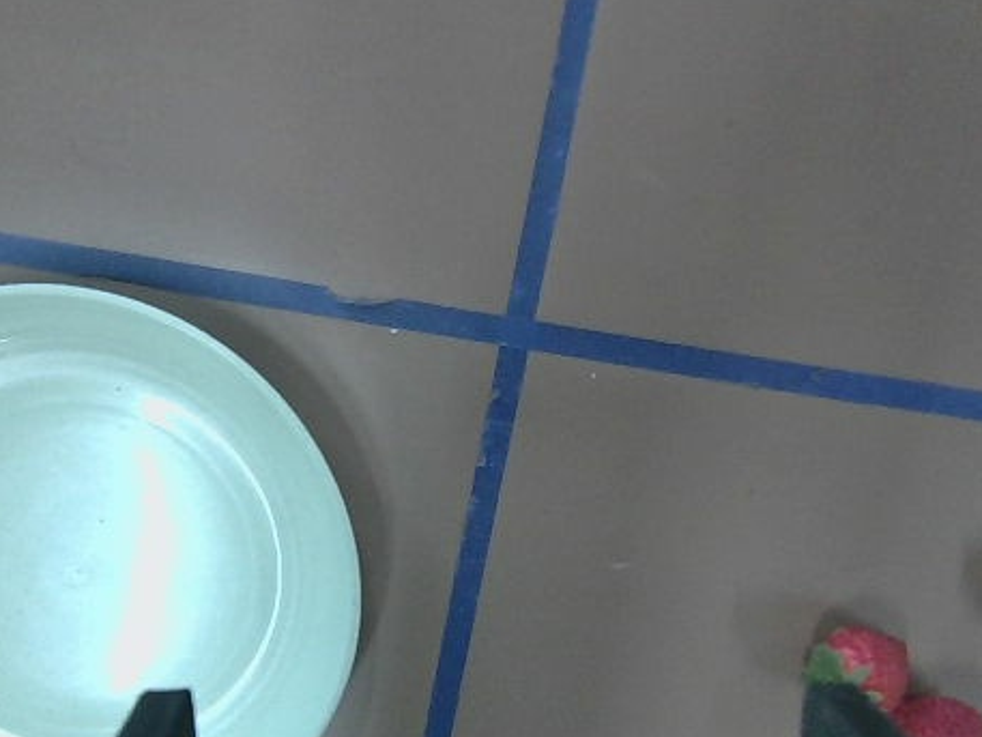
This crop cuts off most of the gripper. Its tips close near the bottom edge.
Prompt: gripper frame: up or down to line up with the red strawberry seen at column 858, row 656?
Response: Go down.

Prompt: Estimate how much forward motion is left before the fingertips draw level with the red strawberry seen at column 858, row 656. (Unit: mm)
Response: 168 mm more.

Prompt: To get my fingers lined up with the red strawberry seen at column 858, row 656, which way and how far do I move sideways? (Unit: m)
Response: 0.129 m right, approximately.

